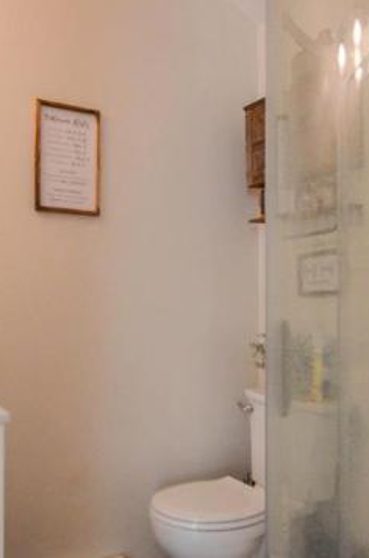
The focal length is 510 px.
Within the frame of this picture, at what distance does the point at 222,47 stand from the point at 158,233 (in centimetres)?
84

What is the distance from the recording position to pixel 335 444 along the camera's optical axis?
116 cm

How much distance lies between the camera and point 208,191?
2097mm

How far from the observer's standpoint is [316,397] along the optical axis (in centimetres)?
113

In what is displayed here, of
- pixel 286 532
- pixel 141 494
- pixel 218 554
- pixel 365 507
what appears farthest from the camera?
pixel 141 494

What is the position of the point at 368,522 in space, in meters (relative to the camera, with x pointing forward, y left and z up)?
(1.25, -0.44, -0.59)

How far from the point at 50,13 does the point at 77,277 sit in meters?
0.92

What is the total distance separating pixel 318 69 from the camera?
3.66 ft

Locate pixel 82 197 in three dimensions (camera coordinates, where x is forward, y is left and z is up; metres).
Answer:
(1.79, 0.37, 0.29)

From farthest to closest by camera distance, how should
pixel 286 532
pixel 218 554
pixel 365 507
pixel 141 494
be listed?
pixel 141 494 → pixel 218 554 → pixel 365 507 → pixel 286 532

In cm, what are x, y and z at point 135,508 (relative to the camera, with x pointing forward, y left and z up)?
(186, 19, -86)

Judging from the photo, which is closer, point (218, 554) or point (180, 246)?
point (218, 554)

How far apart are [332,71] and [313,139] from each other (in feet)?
0.51

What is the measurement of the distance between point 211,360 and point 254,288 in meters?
0.37

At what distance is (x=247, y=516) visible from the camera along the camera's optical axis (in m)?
1.56

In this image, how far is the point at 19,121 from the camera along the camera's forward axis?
1.69 m

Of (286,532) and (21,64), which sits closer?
(286,532)

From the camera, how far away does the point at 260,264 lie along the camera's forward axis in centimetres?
221

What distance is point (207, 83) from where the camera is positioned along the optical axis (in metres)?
2.11

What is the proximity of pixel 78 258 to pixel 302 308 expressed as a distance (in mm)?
938

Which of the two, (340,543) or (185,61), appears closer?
(340,543)

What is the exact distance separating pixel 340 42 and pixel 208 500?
4.44ft

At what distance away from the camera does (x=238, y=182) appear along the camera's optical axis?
7.15ft
